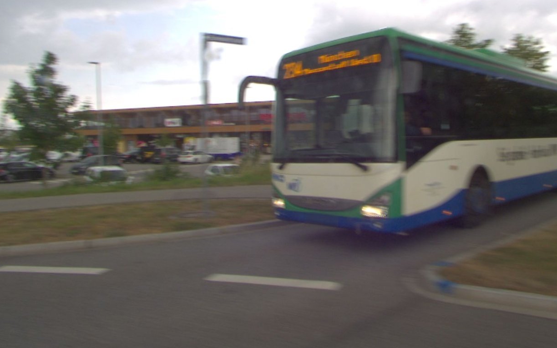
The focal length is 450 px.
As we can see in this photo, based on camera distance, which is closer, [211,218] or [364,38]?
[364,38]

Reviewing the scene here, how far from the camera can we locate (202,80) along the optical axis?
8.67 meters

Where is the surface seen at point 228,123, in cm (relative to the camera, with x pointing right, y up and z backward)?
(-802, 804, -7369)

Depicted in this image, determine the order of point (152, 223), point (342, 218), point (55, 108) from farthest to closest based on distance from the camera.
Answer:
point (55, 108), point (152, 223), point (342, 218)

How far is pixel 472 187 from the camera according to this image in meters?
7.36

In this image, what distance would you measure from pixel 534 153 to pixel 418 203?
15.4 ft

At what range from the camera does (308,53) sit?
7.07 meters

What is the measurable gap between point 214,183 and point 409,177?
11200mm

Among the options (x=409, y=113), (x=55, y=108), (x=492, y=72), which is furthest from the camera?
(x=55, y=108)

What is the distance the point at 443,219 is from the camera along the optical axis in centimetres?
653

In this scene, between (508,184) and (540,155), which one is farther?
(540,155)

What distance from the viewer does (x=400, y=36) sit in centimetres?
587

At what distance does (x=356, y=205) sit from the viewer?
6193 mm

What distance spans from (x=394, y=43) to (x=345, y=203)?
2.22 metres

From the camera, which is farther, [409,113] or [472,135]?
[472,135]

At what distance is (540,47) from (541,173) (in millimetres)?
16213

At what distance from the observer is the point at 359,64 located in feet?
20.5

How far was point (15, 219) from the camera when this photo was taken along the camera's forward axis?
979cm

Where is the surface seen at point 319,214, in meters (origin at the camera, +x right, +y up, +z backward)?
(0.62, -0.59, -6.69)

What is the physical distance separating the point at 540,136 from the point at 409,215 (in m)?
5.24

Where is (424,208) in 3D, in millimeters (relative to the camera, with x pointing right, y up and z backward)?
(2071, -469, -6181)

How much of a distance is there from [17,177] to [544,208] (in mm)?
34513

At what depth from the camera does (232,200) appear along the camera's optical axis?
11829 millimetres
